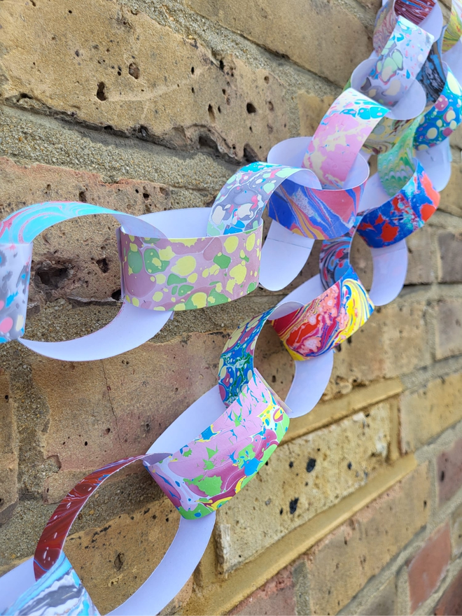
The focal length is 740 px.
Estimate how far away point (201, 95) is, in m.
0.45
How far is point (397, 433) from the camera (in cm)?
63.8
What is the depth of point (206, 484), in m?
0.38
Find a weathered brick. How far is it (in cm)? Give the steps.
Location: (131, 399)
Opposite edges: (43, 437), (271, 338)
Span in the image = √((271 − 43)² + (437 − 338)²) = 249 px
Physical span ≈ 13.7 cm
Distance from the camera = focal length × physical span / span in the image = 740 × 13.7 / 249 = 40.7 cm
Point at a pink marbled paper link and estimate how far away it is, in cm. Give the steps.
Location: (341, 136)
Opposite edges: (318, 178), (365, 95)
Span in the image = √((365 − 318)² + (178 − 95)²) = 95 px
Physical span ≈ 5.7 cm
Distance from the camera = focal length × physical span / span in the image = 740 × 5.7 / 95 = 44.4 cm
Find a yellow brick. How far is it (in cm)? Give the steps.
Location: (303, 484)
Opposite edges: (218, 548), (388, 416)
Span in the image = √((388 − 218)² + (548 − 416)²) = 215 px
Physical span ≈ 15.2 cm
Distance from the camera = focal length × physical span / span in the image = 740 × 15.2 / 215 = 52.3 cm
